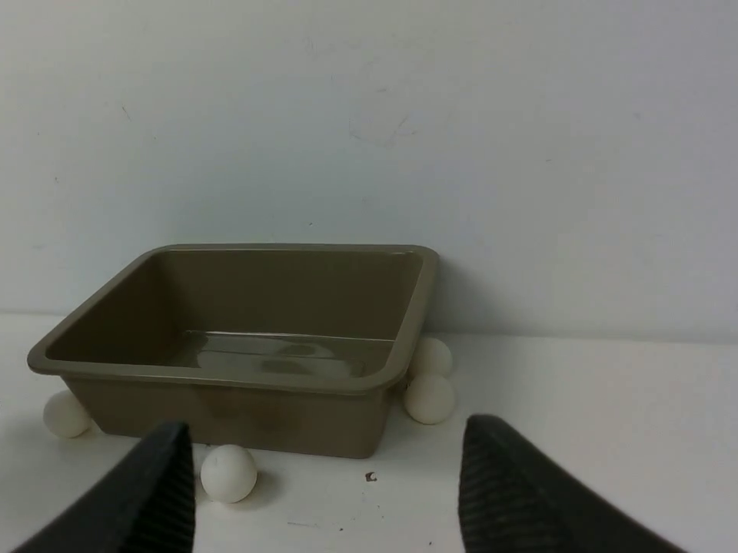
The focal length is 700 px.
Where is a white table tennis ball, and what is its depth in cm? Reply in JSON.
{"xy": [227, 475], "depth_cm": 49.7}
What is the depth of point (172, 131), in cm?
66.9
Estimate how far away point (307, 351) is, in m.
0.683
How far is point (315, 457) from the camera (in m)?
0.547
